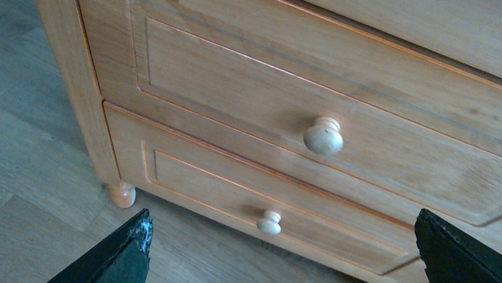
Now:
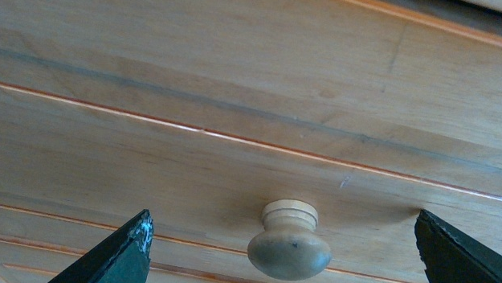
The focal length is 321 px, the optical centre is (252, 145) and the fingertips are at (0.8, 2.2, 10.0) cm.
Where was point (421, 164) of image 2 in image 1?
[388, 103]
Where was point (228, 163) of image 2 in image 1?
[302, 92]
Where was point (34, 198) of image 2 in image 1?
[201, 103]
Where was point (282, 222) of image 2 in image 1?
[322, 124]
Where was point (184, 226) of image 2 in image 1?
[271, 129]
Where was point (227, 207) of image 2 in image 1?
[296, 118]
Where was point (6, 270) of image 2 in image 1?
[153, 155]
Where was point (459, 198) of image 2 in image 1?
[407, 125]
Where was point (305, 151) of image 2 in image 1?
[337, 90]
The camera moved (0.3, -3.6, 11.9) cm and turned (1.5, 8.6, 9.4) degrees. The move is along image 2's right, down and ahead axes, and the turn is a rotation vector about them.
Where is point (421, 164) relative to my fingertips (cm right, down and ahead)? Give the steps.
Same point in image 1: (388, 103)
Lens distortion: small
Corrected for the turn = (388, 103) rotated by (-1.5, -8.6, -9.4) degrees = (327, 97)
Disparity in x = 327 - 421 = -94 px
Pixels from centre = 327 - 252 = 75 px
Depth = (focal length * move right - pixels from centre * move ahead) / disparity = (321 * 0.3 - 75 * 11.9) / (-94) = (96.3 - 892.5) / (-94) = -796.2 / (-94) = 8.5 cm
Right of the camera = (x - centre x) * depth / focal length = (421 - 252) * 8.5 / 321 = 4.5 cm
Down from the camera = (y - centre y) * depth / focal length = (164 - 145) * 8.5 / 321 = 0.5 cm
From the fingertips = (right, down, depth) - fingertips = (4.5, 0.5, 8.5) - (0.8, 2.2, 10.0) = (3.7, -1.7, -1.5) cm
If I closed now, would that point be between the fingertips? no
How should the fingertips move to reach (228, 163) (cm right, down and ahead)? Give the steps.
Same point in image 1: (302, 92)
Lens distortion: small
Corrected for the turn = (302, 92) rotated by (-1.5, -8.6, -9.4) degrees = (245, 98)
Disparity in y = 98 - 163 = -65 px
Pixels from centre = 98 - 145 = -47 px
Depth = (focal length * move down - pixels from centre * move ahead) / disparity = (321 * (-3.6) - (-47) * 11.9) / (-65) = (-1155.6 - (-559.3)) / (-65) = -596.3 / (-65) = 9.2 cm
Right of the camera = (x - centre x) * depth / focal length = (228 - 252) * 9.2 / 321 = -0.7 cm
Down from the camera = (y - centre y) * depth / focal length = (163 - 145) * 9.2 / 321 = 0.5 cm
From the fingertips = (right, down, depth) - fingertips = (-0.7, 0.5, 9.2) - (0.8, 2.2, 10.0) = (-1.5, -1.7, -0.8) cm
If I closed now, would that point be between the fingertips? no
